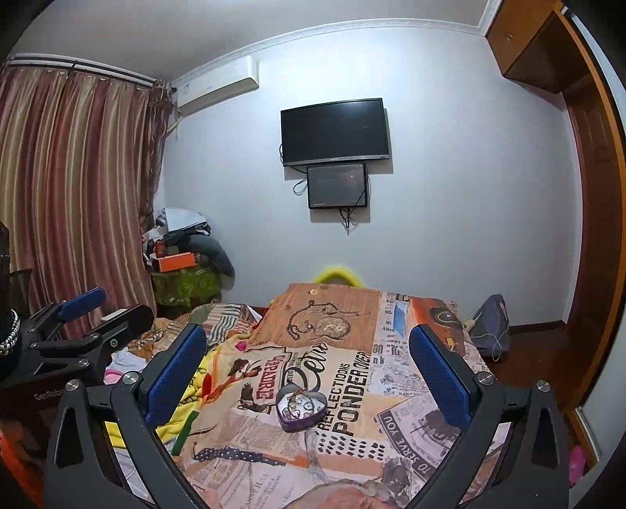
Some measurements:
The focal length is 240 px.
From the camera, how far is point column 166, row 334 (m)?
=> 0.971
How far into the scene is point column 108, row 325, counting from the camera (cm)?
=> 10.3
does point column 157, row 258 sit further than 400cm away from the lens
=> no
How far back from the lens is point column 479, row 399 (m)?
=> 0.060
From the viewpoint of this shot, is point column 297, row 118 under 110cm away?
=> no
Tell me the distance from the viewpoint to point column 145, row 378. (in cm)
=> 7.0
